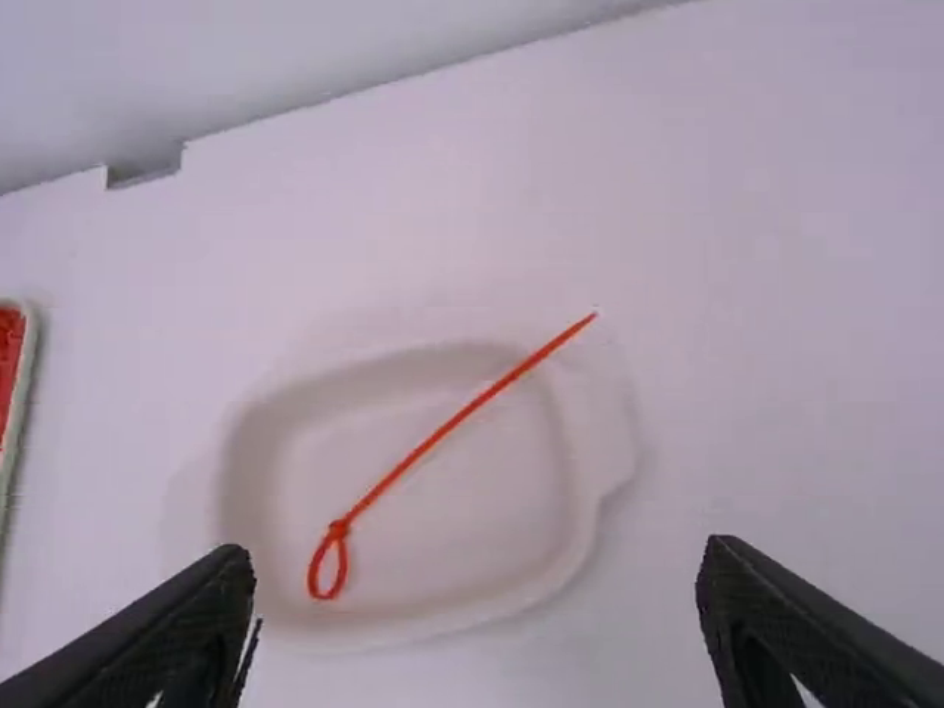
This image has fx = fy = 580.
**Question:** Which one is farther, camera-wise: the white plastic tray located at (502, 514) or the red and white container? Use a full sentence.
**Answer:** Comparing how far the white plastic tray located at (502, 514) and the red and white container are from the camera, the farther is the red and white container.

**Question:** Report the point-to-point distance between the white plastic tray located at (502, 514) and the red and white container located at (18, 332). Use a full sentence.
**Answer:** The white plastic tray located at (502, 514) and the red and white container located at (18, 332) sit about 0.358m from each other.

